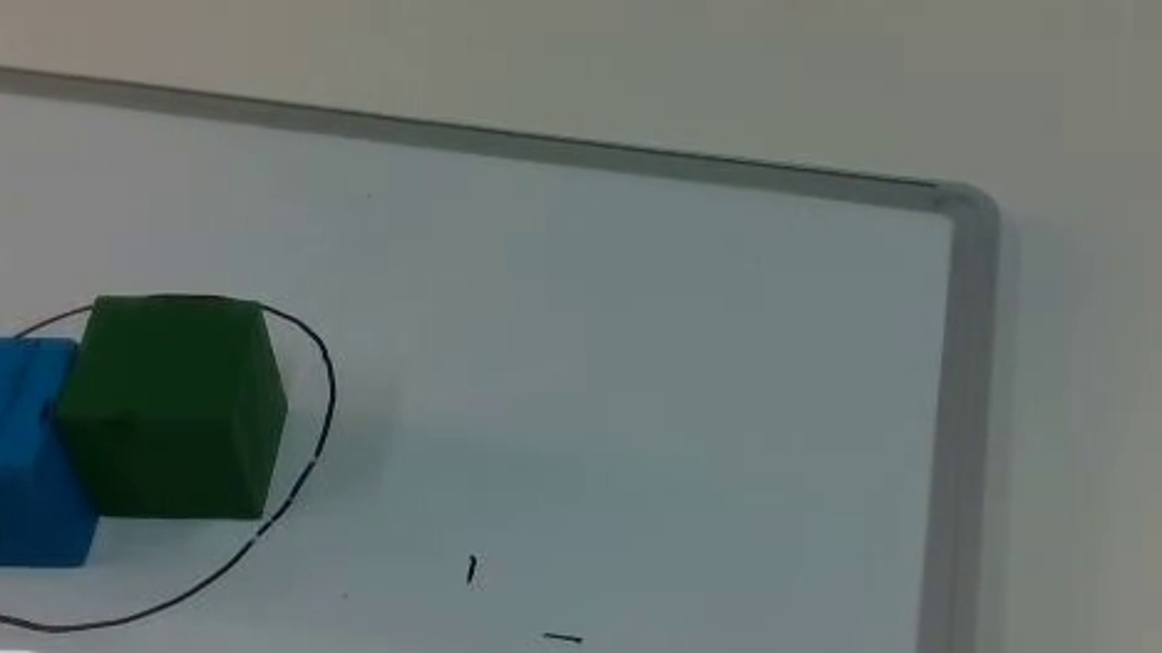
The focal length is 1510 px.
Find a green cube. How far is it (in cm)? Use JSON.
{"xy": [170, 408], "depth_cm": 42.9}
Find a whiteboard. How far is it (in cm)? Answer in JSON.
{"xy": [679, 388], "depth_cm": 50.5}
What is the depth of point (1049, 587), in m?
0.46
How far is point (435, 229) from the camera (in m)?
0.56
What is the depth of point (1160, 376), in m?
0.51
